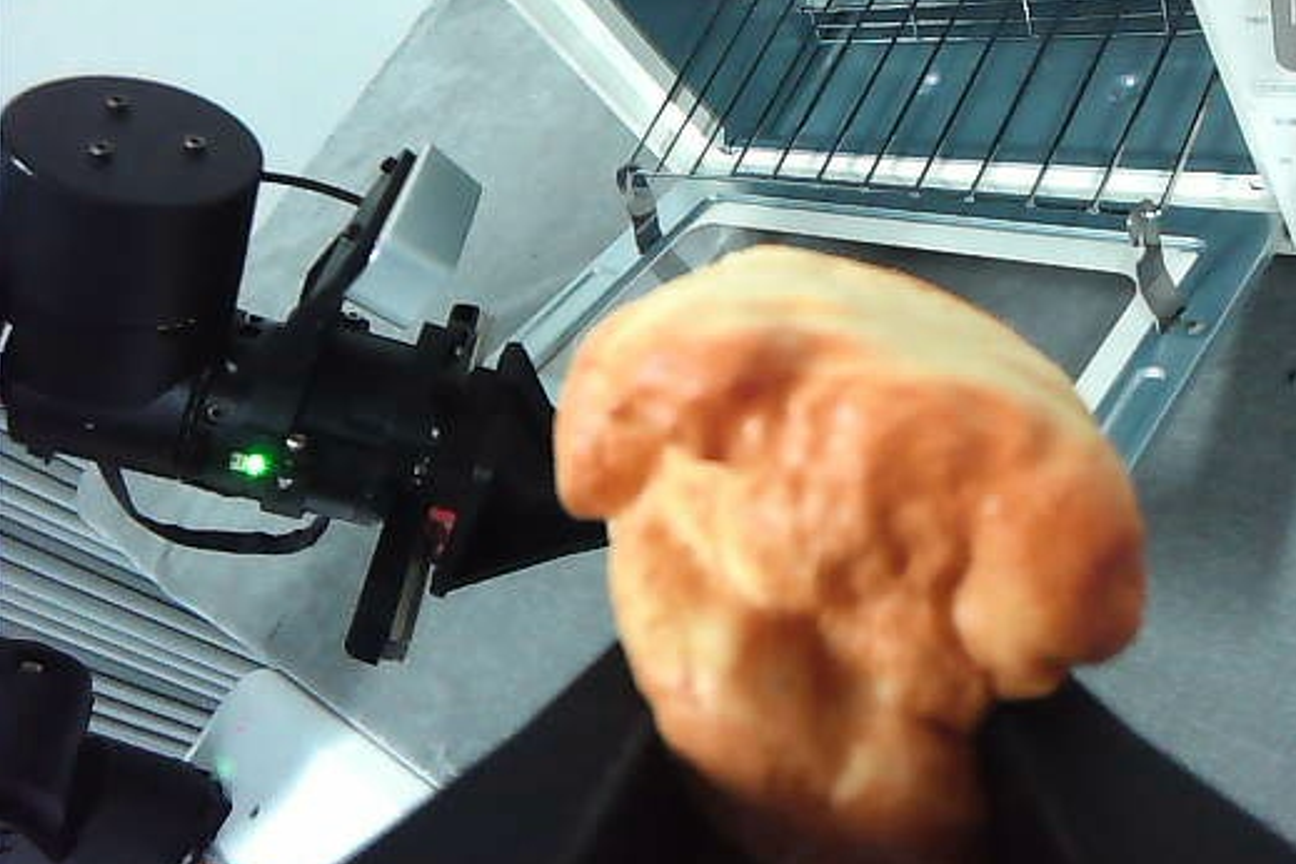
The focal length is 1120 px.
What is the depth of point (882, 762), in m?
0.079
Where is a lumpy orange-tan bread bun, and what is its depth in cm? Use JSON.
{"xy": [847, 535], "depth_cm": 7.9}
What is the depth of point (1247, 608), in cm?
34.6
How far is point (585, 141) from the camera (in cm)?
69.6
